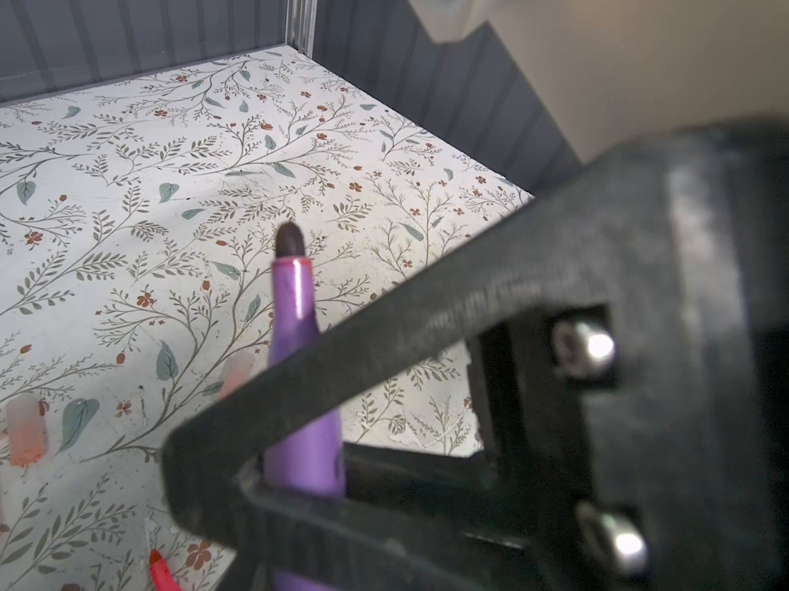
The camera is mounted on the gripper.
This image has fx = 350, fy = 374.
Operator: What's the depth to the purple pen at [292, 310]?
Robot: 82 mm
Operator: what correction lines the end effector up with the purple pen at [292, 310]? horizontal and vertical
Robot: 13 mm to the left, 51 mm up
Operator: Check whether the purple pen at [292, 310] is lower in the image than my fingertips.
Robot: no
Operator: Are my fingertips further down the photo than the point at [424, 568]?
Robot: no
